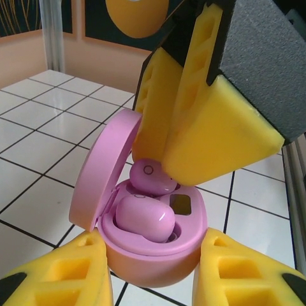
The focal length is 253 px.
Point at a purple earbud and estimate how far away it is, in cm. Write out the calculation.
Location: (154, 177)
Endpoints: (131, 167), (174, 189)
Size in the image = sqrt((174 - 131)^2 + (189 - 167)^2) = 48 px
True size: about 2.0 cm
Distance from the camera = focal length * true size / size in the image = 253 * 2.0 / 48 = 10.5 cm
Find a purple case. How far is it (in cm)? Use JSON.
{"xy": [154, 252], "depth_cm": 7.5}
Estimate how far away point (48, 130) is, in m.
0.52
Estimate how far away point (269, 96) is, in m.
0.08
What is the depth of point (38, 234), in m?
0.33
